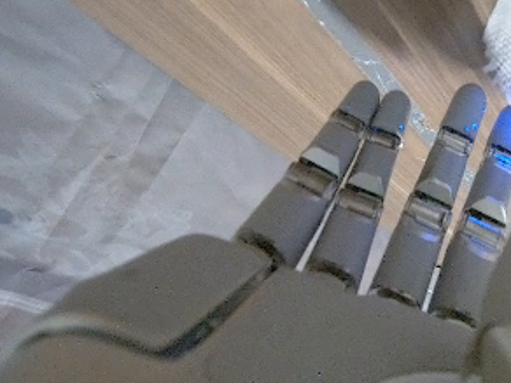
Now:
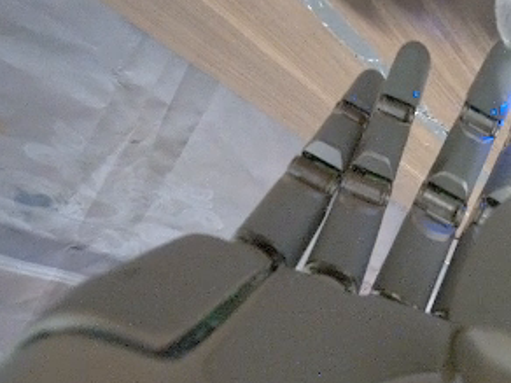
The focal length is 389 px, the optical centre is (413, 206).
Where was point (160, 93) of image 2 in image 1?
[140, 108]
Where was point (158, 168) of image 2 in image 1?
[134, 186]
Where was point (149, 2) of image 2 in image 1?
[134, 9]
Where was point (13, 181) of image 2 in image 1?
out of view
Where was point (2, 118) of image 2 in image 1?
out of view
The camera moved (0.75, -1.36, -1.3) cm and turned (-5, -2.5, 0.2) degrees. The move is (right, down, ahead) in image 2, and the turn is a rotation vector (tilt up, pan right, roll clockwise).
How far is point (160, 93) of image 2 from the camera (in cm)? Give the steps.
Same point in image 1: (140, 108)
Lens distortion: small, but non-square pixels can throw off triangulation
Estimated depth ≈ 36.1 cm
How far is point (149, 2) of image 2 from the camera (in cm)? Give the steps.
Same point in image 1: (134, 9)
Lens distortion: small, but non-square pixels can throw off triangulation
Estimated depth ≈ 27.2 cm
